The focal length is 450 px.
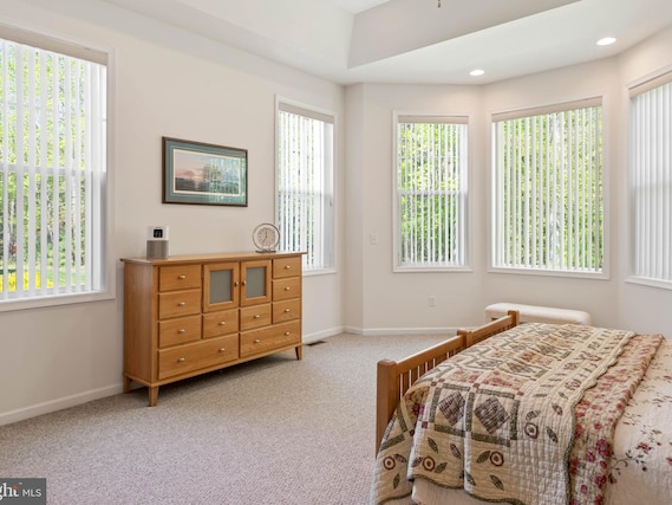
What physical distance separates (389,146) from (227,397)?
330 cm

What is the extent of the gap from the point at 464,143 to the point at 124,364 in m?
4.18

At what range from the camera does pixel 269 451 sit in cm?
245

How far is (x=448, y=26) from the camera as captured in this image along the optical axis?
13.0 feet

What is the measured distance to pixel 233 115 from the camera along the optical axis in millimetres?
4119

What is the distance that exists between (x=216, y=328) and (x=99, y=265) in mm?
946

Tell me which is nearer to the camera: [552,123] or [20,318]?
[20,318]

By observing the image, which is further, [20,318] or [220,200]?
[220,200]

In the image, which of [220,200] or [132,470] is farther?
[220,200]

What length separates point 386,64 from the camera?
4.56 meters

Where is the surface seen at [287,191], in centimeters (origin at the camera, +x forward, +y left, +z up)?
(473, 50, 64)

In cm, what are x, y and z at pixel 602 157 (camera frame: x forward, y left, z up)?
(445, -265, 94)

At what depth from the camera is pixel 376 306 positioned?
522cm

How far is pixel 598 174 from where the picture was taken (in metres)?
4.50

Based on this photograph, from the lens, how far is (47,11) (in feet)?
9.75

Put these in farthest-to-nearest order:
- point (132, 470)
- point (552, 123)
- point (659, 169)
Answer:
1. point (552, 123)
2. point (659, 169)
3. point (132, 470)

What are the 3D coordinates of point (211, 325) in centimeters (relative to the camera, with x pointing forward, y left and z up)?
(340, 93, -55)

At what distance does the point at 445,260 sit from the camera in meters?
5.31

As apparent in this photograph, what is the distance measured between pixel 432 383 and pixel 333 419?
1.39 meters

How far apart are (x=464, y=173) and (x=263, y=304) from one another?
2903mm

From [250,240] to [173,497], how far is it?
2.58 metres

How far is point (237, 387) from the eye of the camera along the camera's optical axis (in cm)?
346

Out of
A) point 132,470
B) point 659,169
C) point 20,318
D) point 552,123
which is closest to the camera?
point 132,470
